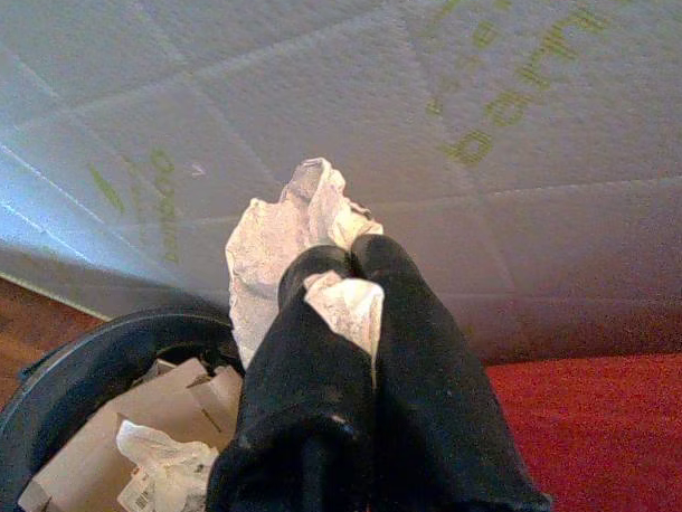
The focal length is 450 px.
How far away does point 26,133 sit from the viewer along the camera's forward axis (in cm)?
29.3

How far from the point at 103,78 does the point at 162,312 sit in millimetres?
286

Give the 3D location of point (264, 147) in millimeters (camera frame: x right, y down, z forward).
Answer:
(-41, -57, 233)

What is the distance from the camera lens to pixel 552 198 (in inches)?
8.37

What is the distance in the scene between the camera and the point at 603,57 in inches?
5.94

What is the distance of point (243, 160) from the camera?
24.9 centimetres

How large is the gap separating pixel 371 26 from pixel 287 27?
3.3 cm

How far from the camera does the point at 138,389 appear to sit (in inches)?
20.57

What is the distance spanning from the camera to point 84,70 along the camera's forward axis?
22.0 centimetres

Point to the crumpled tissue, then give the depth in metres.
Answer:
(296, 235), 0.122 metres

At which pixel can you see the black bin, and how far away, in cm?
(78,363), 45.4 cm

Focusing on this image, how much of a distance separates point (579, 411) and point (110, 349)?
17.08 inches

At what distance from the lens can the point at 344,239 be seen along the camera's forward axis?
0.11 m

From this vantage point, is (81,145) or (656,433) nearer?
(656,433)

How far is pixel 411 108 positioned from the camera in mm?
189

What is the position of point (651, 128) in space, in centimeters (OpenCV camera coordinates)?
(11.5, -4.7, 16.7)

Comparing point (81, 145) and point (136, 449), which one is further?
point (136, 449)

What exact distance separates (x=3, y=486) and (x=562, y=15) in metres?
0.56

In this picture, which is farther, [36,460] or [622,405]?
[36,460]
